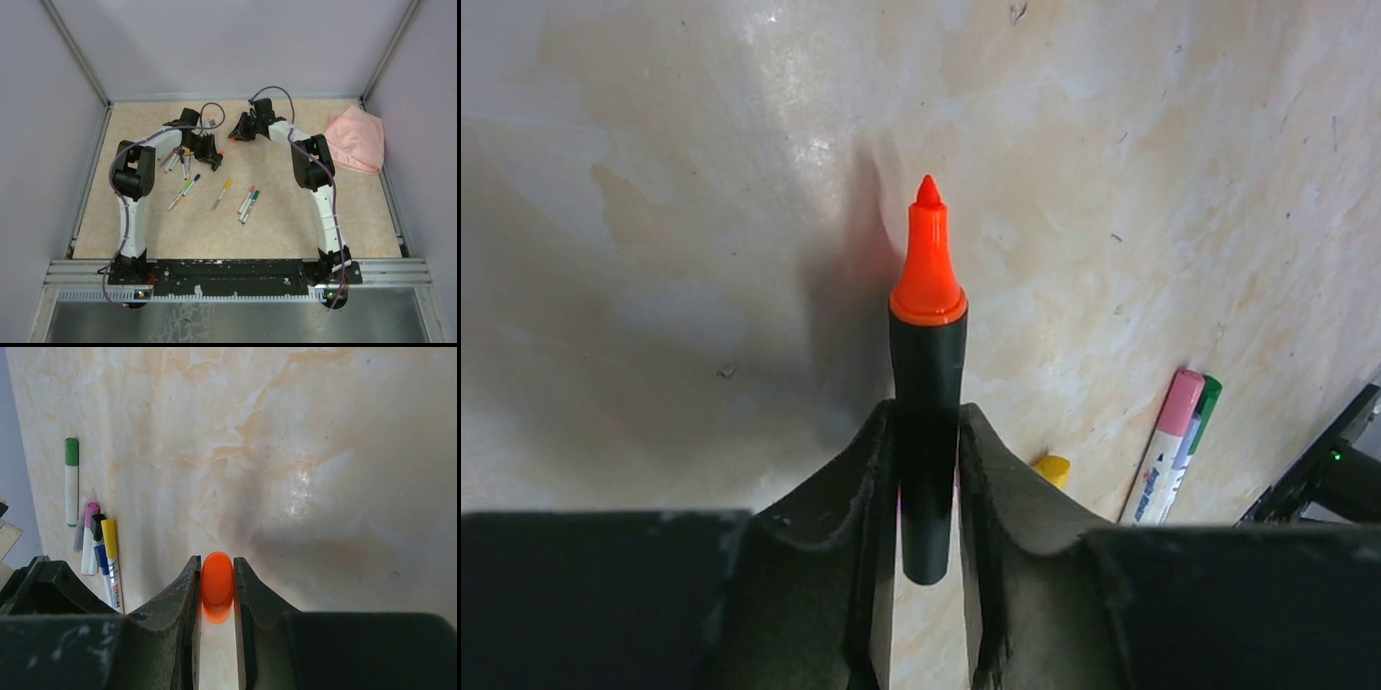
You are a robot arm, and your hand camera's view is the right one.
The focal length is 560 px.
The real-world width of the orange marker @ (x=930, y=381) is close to 14 mm.
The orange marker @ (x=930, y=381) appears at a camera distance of 117 mm.
